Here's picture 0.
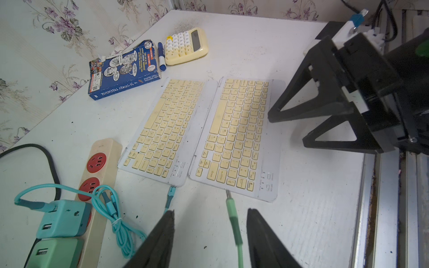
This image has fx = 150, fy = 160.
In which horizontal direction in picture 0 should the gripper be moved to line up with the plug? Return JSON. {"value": "left"}
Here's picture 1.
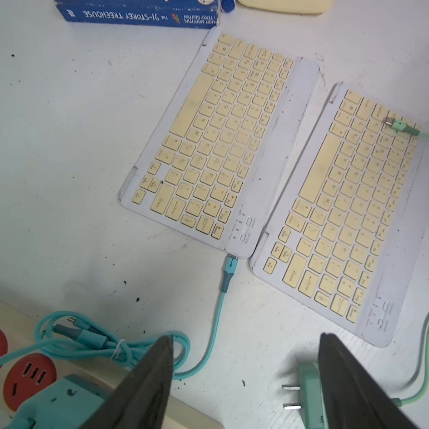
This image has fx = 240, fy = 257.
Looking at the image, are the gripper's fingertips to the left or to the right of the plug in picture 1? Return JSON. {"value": "left"}
